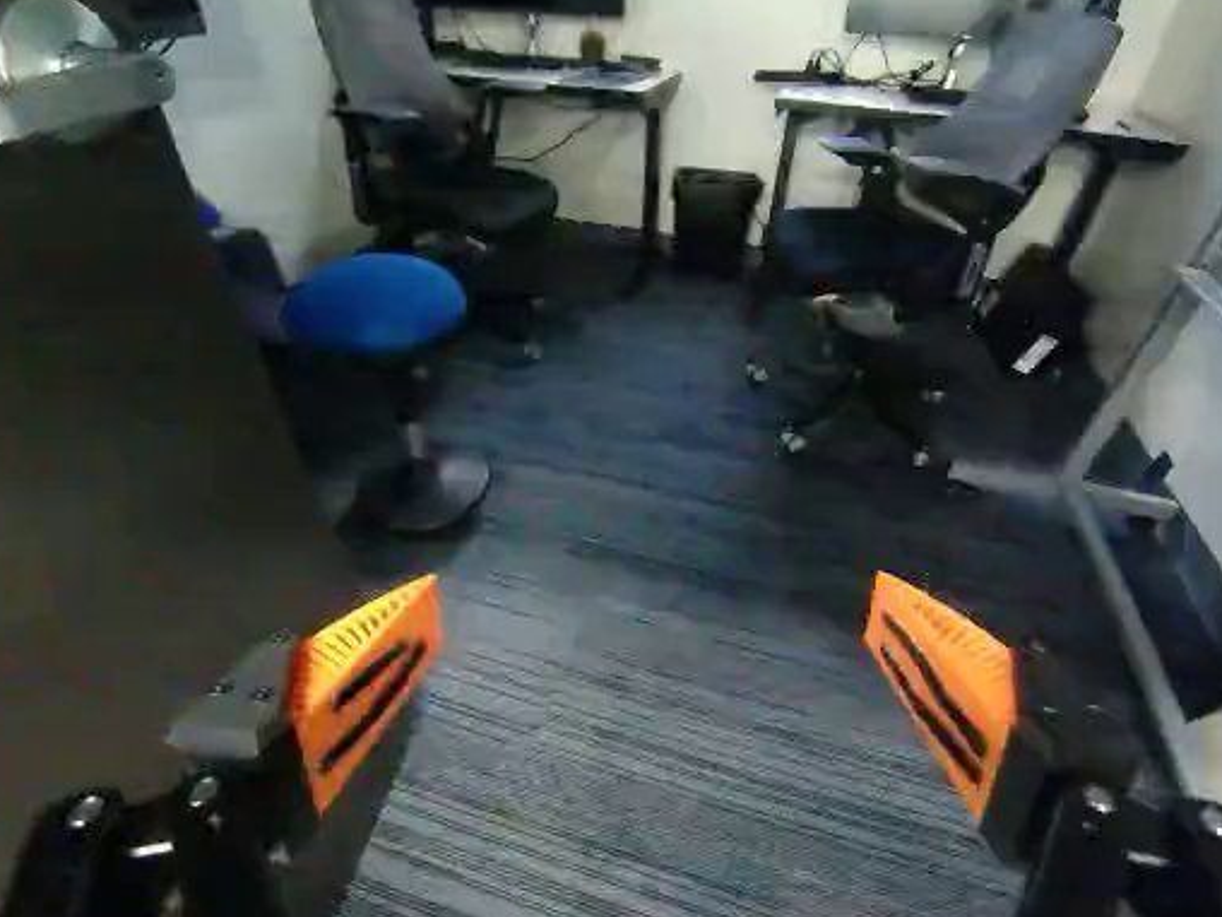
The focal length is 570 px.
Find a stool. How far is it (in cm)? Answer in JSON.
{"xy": [371, 309], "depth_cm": 103.4}
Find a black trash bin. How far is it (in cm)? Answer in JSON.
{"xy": [713, 200], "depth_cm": 238.6}
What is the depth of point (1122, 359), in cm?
179.8
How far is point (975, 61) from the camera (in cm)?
200.3
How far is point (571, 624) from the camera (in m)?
1.188
